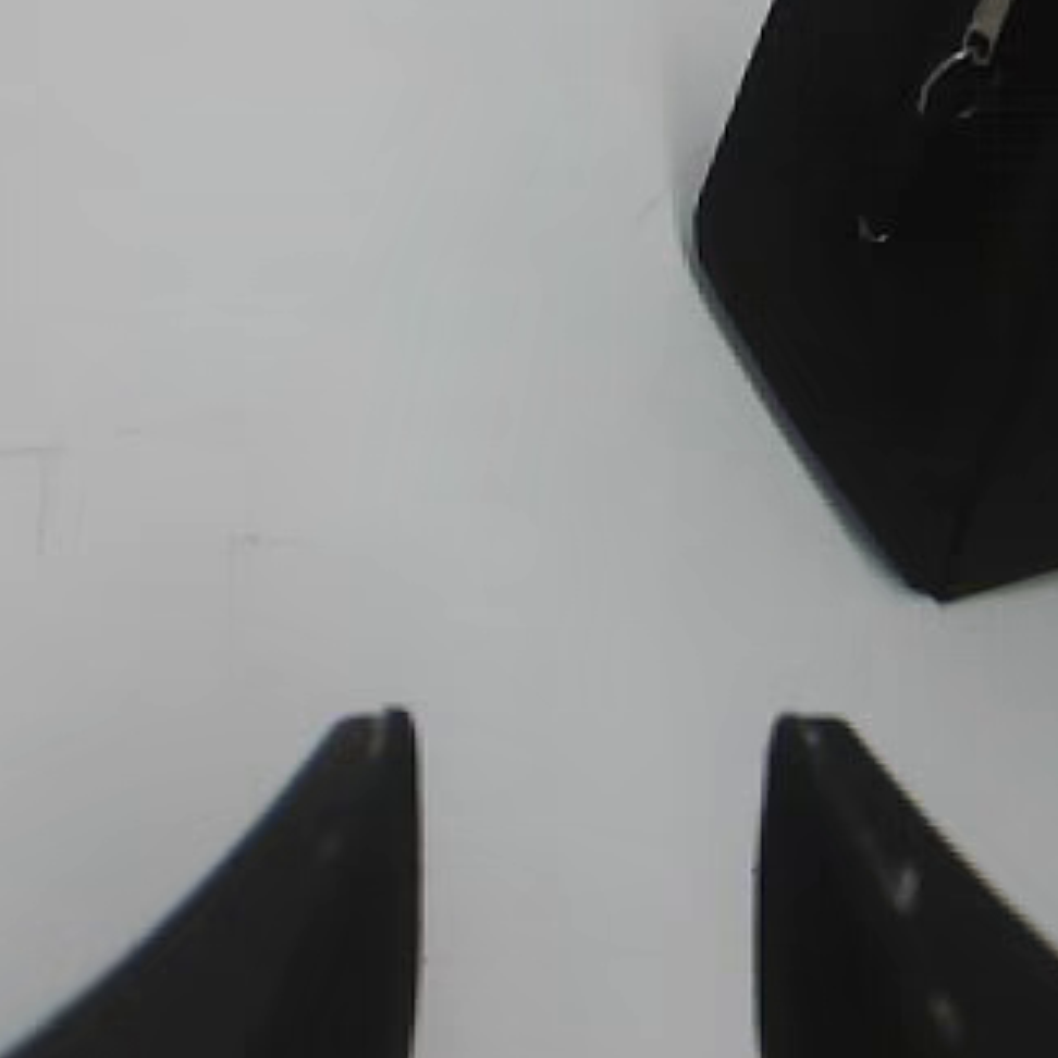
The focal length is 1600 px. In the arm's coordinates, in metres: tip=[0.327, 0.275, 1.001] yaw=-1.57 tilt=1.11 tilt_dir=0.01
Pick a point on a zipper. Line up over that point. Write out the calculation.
Zipper: at (994, 17)
Where the gripper would land: below the image
Gap right in the image ≈ 0.095 m
Gap up in the image ≈ 0.263 m
Image right, in the arm's axes = (cos(yaw), sin(yaw)) = (cos(-1.57), sin(-1.57)) = (0.001, -1.000)
Image up, in the arm's axes = (-sin(yaw), cos(yaw)) = (1.000, 0.001)
Move = gap right × image right + gap up × image up = 0.095 × (0.001, -1.000) + 0.263 × (1.000, 0.001) = (0.263, -0.095) m
Goal = tip + move = (0.327, 0.275) + (0.263, -0.095) = (0.590, 0.180) m
Length of the move = √(0.263² + (-0.095)²) = 0.280 m
Lined up to begin with (within 0.02 m)? 0.280 ≥ 0.02, so no
